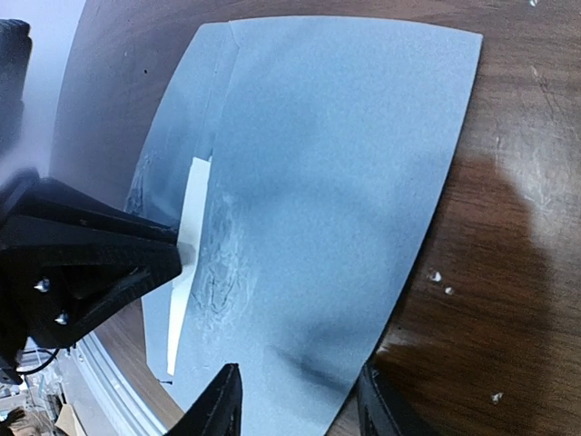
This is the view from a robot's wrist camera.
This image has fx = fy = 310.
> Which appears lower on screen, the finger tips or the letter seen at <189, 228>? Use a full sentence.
The finger tips are lower in the camera image.
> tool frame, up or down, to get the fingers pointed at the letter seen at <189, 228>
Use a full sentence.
For pointing at the letter seen at <189, 228>, the required vertical shift in gripper coordinates is up.
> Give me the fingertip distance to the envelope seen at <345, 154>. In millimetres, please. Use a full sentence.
The Euclidean distance from the gripper fingertips to the envelope seen at <345, 154> is 75 mm.
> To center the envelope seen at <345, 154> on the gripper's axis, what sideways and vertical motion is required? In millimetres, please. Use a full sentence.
Aligning the claw with the envelope seen at <345, 154> in the gripper's frame takes 14 mm right and 66 mm up.
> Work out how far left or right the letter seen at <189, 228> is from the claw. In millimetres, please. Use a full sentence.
Measured sideways from the fingers, the position of the letter seen at <189, 228> is 53 mm left.
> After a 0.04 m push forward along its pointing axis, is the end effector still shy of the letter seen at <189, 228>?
Yes.
